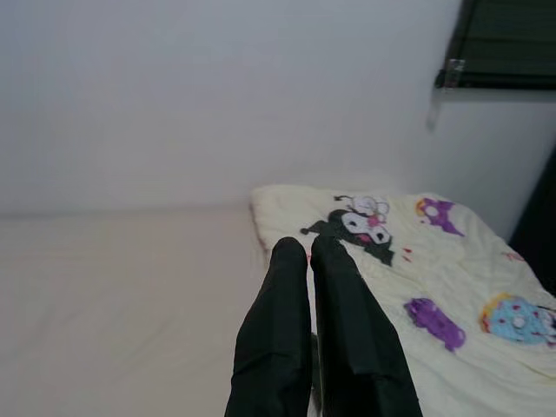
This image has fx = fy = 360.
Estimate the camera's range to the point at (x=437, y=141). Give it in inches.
39.9 inches
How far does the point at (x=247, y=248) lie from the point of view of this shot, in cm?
77.5 centimeters
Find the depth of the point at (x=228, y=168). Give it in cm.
88.6 centimeters
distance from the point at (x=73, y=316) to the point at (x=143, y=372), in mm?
170 millimeters
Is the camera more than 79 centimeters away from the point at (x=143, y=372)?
No
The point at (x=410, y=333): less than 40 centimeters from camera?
No
